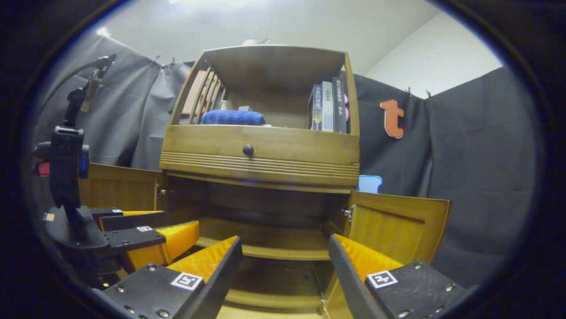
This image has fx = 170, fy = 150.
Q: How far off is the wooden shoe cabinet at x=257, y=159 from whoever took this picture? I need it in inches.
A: Approx. 15.1 inches.
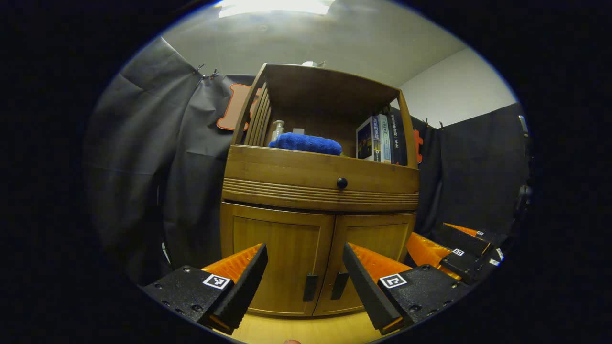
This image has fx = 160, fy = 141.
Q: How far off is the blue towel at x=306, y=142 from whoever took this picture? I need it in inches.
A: Approx. 14.9 inches.
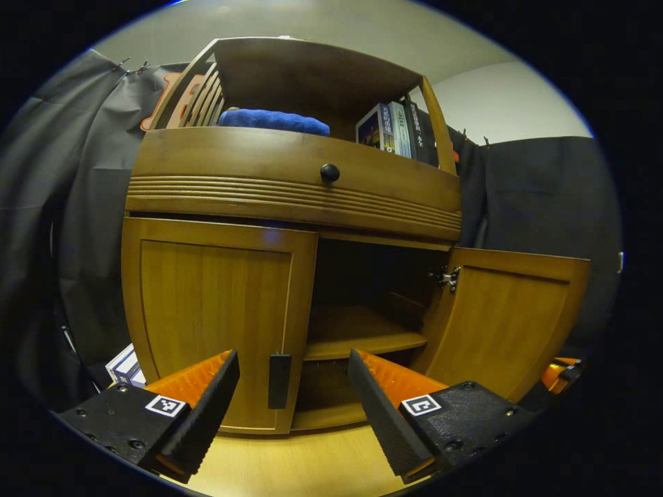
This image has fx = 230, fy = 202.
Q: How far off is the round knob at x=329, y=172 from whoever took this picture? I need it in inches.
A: Approx. 10.0 inches.
